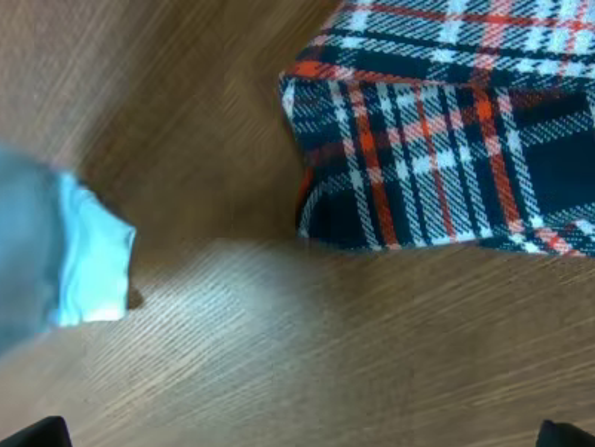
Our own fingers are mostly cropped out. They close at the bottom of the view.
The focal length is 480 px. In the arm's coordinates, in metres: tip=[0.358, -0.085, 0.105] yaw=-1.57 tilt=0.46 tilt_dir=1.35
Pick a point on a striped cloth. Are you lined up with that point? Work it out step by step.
Striped cloth: pixel (545, 126)
Going straight down, the gripper lands at: (442, 270)
Error right in the image ≈ 0.031 m
Error up in the image ≈ 0.058 m
Image right, in the arm's axes = (cos(yaw), sin(yaw)) = (cos(-1.57), sin(-1.57)) = (0.001, -1.000)
Image up, in the arm's axes = (-sin(yaw), cos(yaw)) = (1.000, 0.001)
Move = error right × image right + error up × image up = 0.031 × (0.001, -1.000) + 0.058 × (1.000, 0.001) = (0.058, -0.031) m
New position = tip + move = (0.358, -0.085) + (0.058, -0.031) = (0.416, -0.116) m
Distance to move = √(0.058² + (-0.031)²) = 0.066 m
Lined up (within 0.02 m)? 0.066 ≥ 0.02, so no
